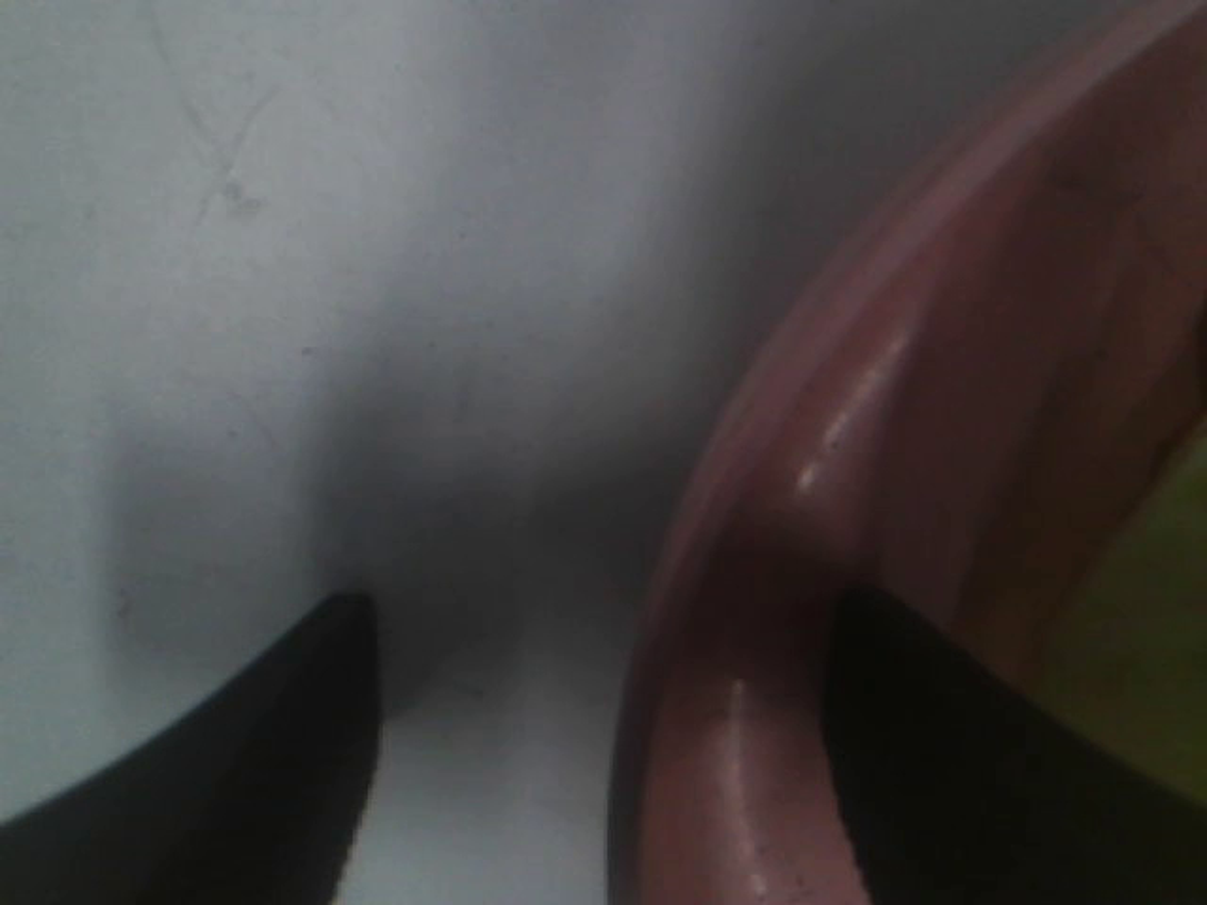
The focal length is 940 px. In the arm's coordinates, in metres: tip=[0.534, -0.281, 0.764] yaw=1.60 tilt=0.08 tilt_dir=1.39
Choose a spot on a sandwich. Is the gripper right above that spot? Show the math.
Sandwich: at (1155, 643)
Spot straight below the gripper: (599, 627)
Gap right in the image ≈ 0.060 m
Gap up in the image ≈ 0.011 m
Image right, in the arm's axes = (cos(yaw), sin(yaw)) = (cos(1.60), sin(1.60)) = (-0.029, 1.000)
Image up, in the arm's axes = (-sin(yaw), cos(yaw)) = (-1.000, -0.029)
Move = gap right × image right + gap up × image up = 0.060 × (-0.029, 1.000) + 0.011 × (-1.000, -0.029) = (-0.013, 0.060) m
Target = tip + move = (0.534, -0.281) + (-0.013, 0.060) = (0.521, -0.221) m
Distance to move = √((-0.013)² + 0.060²) = 0.061 m
Lined up (within 0.02 m)? 0.061 ≥ 0.02, so no
